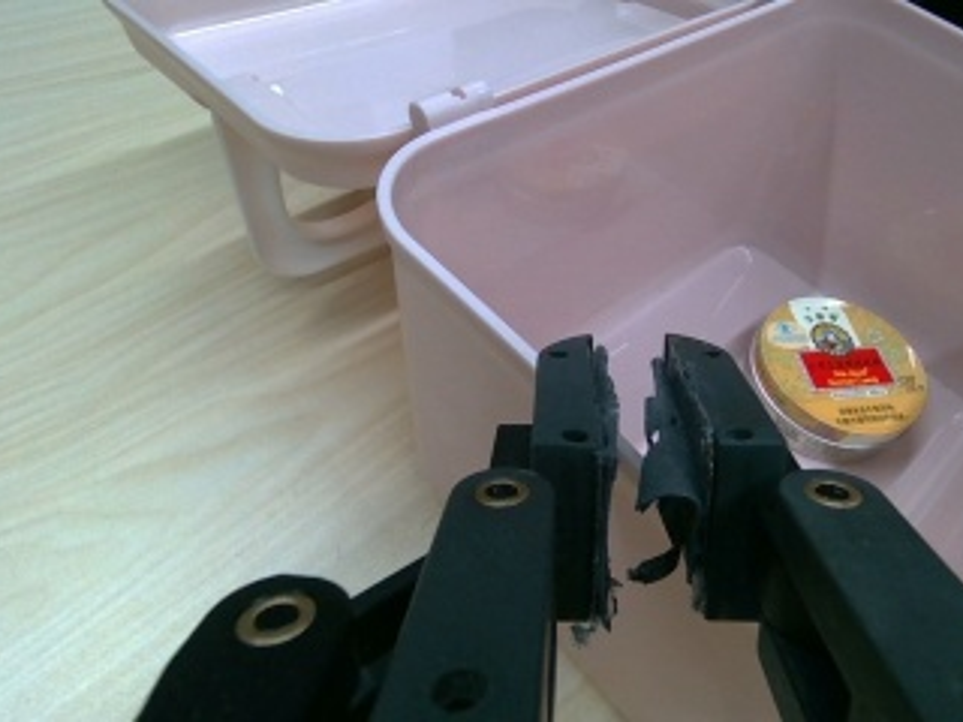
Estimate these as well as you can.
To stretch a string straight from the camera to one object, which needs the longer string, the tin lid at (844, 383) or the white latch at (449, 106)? the tin lid
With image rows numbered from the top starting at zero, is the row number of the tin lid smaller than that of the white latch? no
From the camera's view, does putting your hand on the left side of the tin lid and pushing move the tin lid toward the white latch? no
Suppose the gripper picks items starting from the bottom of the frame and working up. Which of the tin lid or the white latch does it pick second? the white latch
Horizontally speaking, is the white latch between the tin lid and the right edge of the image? no
